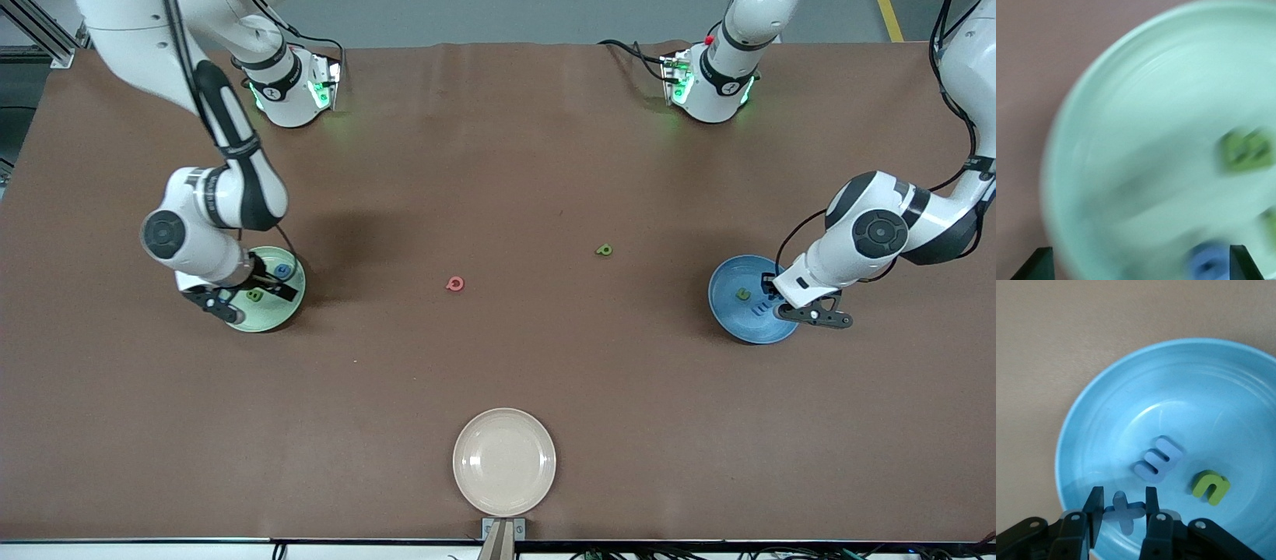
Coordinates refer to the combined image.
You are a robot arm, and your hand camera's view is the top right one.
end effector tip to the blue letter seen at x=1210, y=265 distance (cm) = 5.3
